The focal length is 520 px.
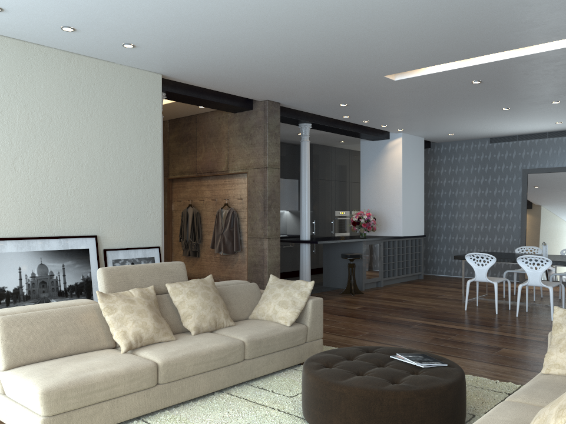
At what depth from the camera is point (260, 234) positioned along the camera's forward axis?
24.7 feet

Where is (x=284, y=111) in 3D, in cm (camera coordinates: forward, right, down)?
(816, 3, -157)

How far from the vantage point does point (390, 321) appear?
657 cm

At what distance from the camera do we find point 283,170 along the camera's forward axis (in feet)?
38.4

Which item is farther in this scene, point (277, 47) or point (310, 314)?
point (277, 47)

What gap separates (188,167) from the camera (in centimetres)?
865

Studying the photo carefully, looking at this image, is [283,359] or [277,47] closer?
[283,359]

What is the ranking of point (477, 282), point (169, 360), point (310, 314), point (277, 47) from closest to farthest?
point (169, 360), point (310, 314), point (277, 47), point (477, 282)

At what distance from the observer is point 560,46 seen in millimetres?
5138

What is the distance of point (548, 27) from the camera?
4.57 meters

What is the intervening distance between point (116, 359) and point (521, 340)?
4237 millimetres

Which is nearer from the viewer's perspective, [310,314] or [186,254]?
[310,314]

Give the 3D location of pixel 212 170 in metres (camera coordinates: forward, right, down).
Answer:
(8.23, -1.10, -0.65)

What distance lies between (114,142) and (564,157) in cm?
845

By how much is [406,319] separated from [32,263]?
14.5ft

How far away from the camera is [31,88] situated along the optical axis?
5024 mm

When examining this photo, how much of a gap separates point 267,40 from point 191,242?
4.43 m

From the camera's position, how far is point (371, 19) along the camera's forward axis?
4.41 meters

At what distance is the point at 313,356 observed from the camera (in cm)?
361

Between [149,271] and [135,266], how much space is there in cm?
13

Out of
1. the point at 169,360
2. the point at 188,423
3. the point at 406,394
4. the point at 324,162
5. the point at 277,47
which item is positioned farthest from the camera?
the point at 324,162

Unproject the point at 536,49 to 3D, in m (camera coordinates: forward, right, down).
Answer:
(5.29, 2.57, -1.66)

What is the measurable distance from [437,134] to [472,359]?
663 centimetres
